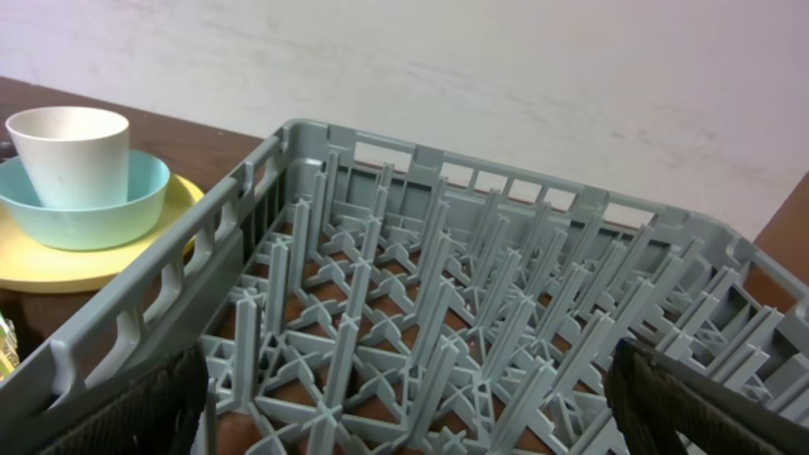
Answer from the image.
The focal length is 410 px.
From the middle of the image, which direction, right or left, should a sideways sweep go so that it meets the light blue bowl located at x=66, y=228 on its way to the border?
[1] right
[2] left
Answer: 2
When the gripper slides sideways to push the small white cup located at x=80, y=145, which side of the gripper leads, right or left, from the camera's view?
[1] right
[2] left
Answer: 2
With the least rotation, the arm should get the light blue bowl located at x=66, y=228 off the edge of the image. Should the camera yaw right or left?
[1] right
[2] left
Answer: 1
